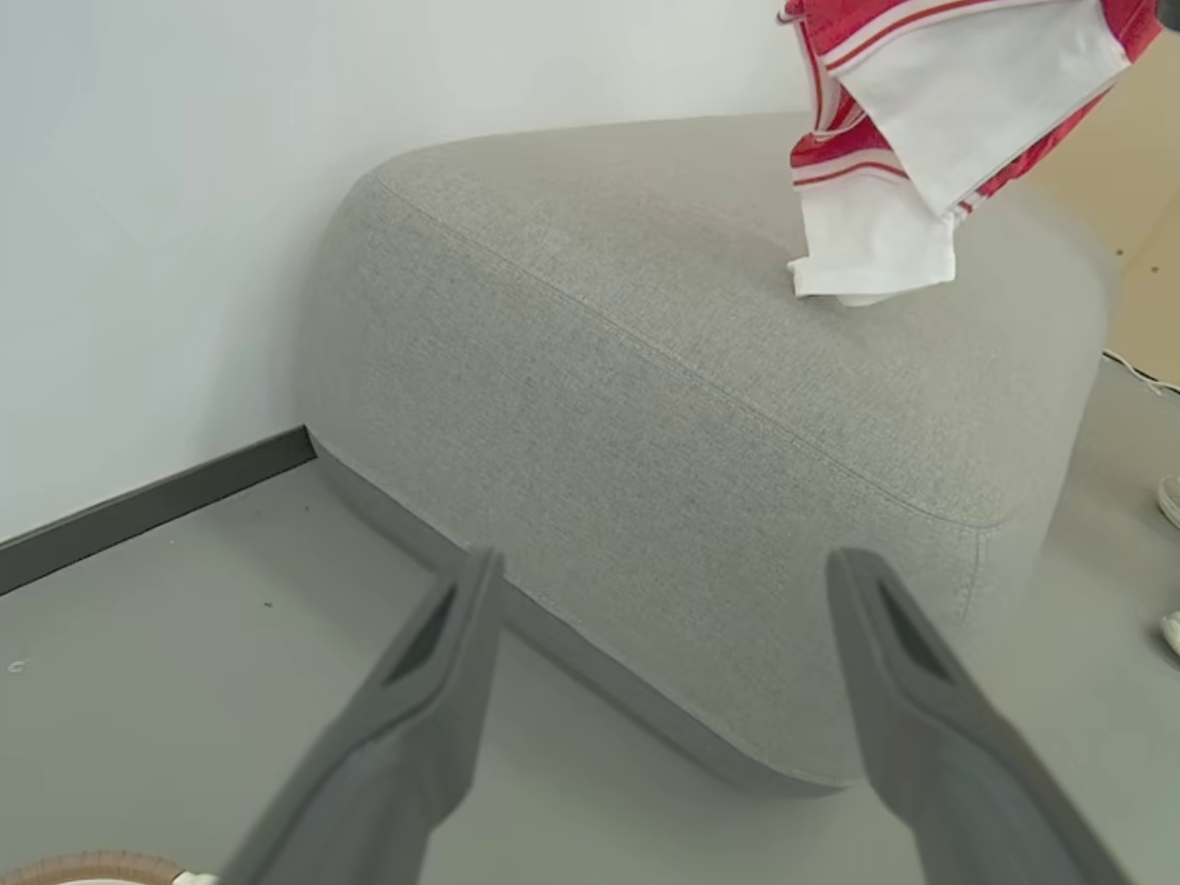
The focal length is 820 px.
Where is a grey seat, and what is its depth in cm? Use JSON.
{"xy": [590, 407], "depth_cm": 51.9}
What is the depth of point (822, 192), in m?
0.51
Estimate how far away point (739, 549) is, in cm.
50.1
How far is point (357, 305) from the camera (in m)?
0.59
